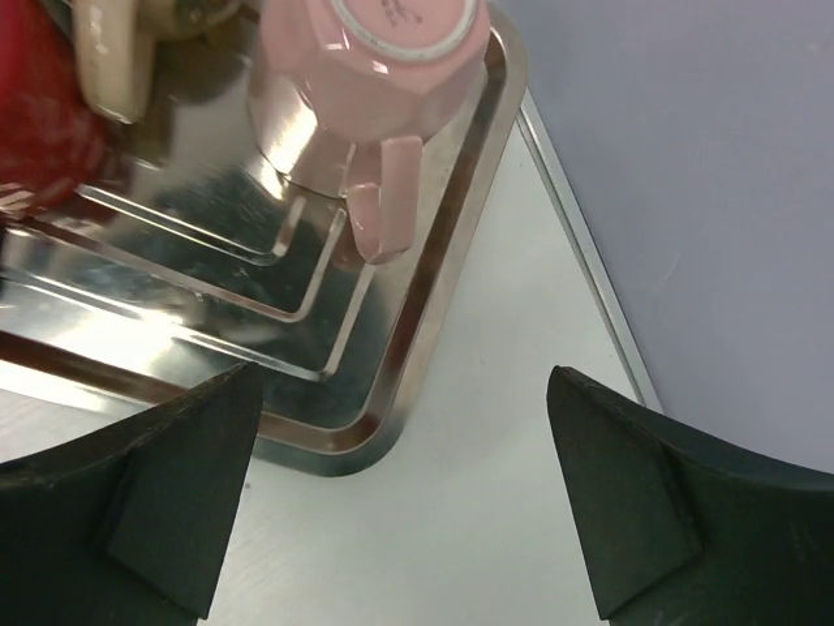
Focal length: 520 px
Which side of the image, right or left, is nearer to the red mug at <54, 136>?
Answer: left
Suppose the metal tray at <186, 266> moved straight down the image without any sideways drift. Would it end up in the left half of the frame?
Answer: yes
